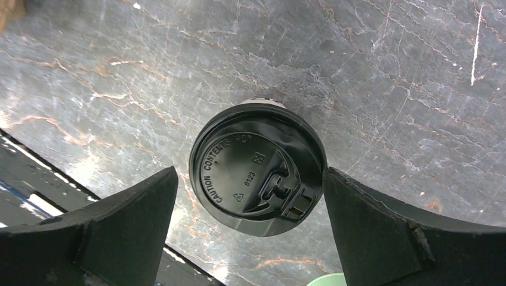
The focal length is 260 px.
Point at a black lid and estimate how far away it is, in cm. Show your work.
Location: (259, 160)
Edge pixels: (203, 129), (313, 207)
Size in the image = sqrt((313 - 203)**2 + (207 - 129)**2) = 135 px
Actual size ~ 8.2 cm
Depth = focal length * actual size / size in the image = 260 * 8.2 / 135 = 15.8 cm
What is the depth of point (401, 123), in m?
0.260
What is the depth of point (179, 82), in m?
0.259
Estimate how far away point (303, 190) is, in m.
0.153
